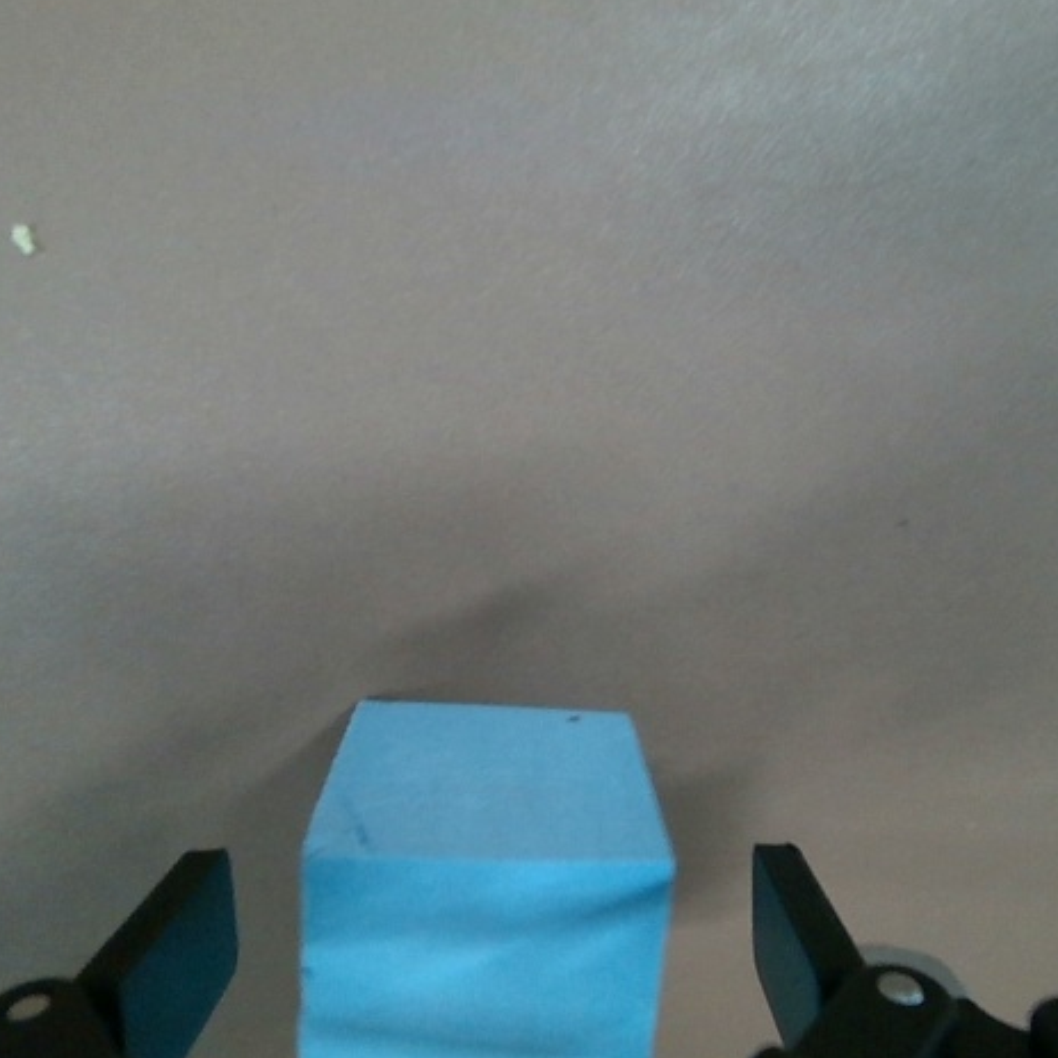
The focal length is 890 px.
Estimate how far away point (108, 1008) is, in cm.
11.1
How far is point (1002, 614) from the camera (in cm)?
19.5
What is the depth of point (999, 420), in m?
0.185
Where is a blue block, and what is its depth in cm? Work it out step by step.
Position in the image: (489, 858)
Edges: (306, 892), (668, 901)
Span in the image = sqrt((668 - 306)^2 + (901 - 892)^2) = 362 px
Physical span: about 5.6 cm
Distance from the camera = focal length * physical span / span in the image = 890 * 5.6 / 362 = 13.8 cm
